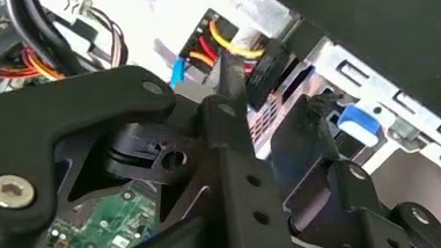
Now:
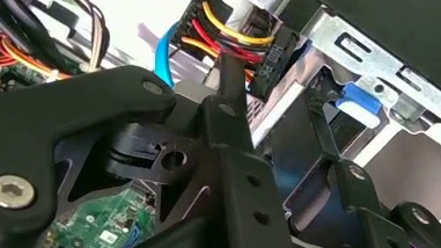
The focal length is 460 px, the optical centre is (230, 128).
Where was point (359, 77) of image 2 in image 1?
[358, 99]
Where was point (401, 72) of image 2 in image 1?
[396, 96]
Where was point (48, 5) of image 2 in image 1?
[71, 22]
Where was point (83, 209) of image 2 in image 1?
[97, 214]
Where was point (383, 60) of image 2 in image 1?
[381, 86]
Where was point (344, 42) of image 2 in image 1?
[344, 68]
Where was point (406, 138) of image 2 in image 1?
[403, 156]
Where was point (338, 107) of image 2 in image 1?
[339, 126]
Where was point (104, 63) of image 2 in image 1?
hidden
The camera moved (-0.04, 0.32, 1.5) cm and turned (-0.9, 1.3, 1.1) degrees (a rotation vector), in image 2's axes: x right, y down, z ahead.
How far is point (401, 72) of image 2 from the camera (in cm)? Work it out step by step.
Match in image 1: (396, 96)
Lens distortion: small
Corrected for the turn = (396, 96) rotated by (0.9, -1.3, -1.1) degrees = (384, 86)
Disparity in x = 384 − 401 = -17 px
Pixels from centre = 384 − 230 = 154 px
Depth = (focal length × move right − pixels from centre × move ahead) / disparity = (460 × (-0.04) − 154 × 1.5) / (-17) = (-18.4 − 231) / (-17) = -249.4 / (-17) = 14.7 cm
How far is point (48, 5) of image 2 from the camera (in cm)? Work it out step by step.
Match in image 1: (71, 22)
Lens distortion: small
Corrected for the turn = (71, 22) rotated by (0.9, -1.3, -1.1) degrees = (56, 17)
Disparity in y = 17 − 5 = 12 px
Pixels from centre = 17 − 128 = -111 px
Depth = (focal length × move down − pixels from centre × move ahead) / disparity = (460 × 0.32 − (-111) × 1.5) / 12 = (147.2 − (-166.5)) / 12 = 313.7 / 12 = 26.1 cm
